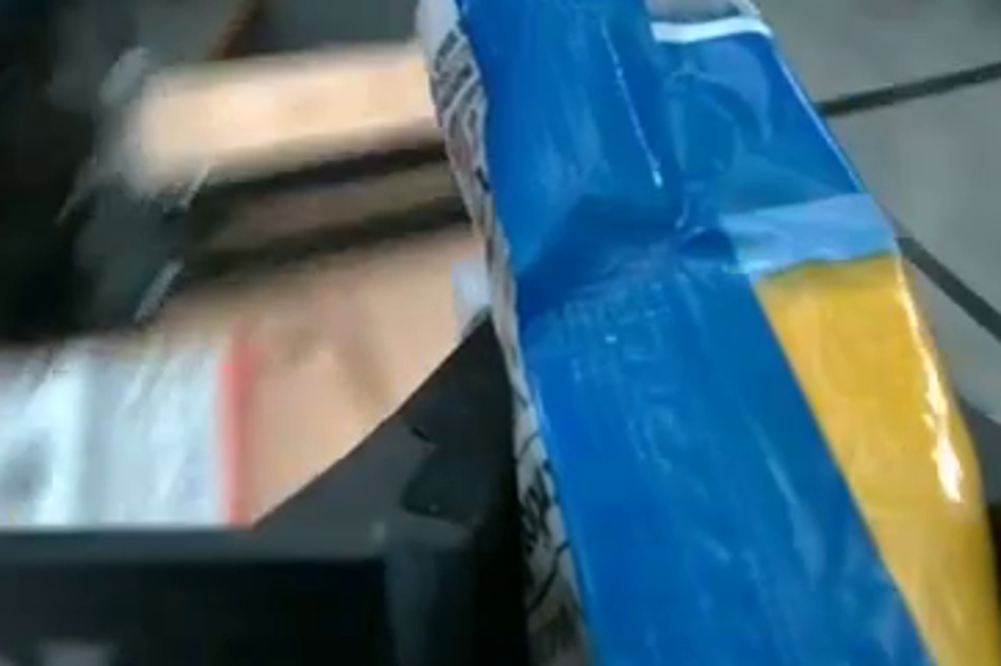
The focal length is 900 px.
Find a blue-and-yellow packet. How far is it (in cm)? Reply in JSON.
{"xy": [678, 261], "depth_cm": 6.6}
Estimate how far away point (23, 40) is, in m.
0.335
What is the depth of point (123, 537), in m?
0.036
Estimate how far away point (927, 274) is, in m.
1.856
